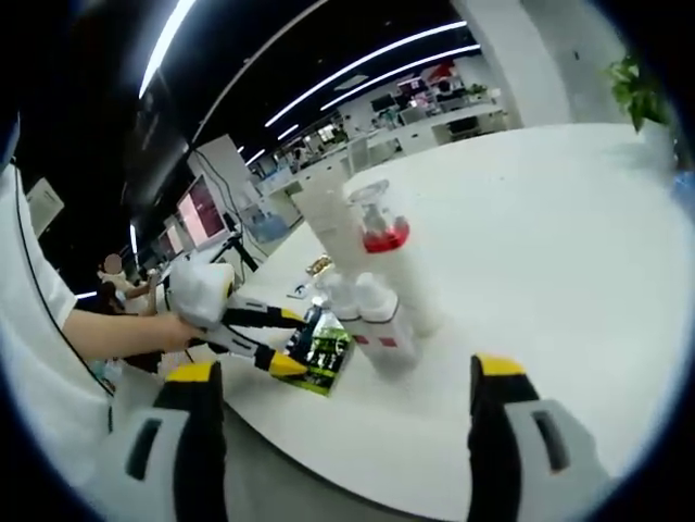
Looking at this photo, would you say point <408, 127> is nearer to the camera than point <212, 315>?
nope
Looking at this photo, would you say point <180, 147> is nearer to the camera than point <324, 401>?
nope
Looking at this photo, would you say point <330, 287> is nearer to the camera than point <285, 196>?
yep
